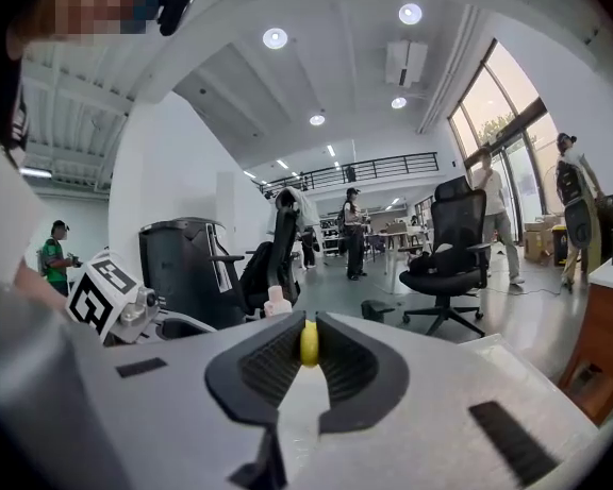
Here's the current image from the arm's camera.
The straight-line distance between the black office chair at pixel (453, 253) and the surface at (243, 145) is 698 centimeters.
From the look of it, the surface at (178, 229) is 100 centimeters from the camera.
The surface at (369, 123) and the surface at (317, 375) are 634 centimeters apart.
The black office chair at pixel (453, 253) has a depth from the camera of 85 centimeters.
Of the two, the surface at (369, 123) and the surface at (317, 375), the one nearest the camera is the surface at (317, 375).
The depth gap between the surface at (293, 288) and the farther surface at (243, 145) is 427 centimeters.
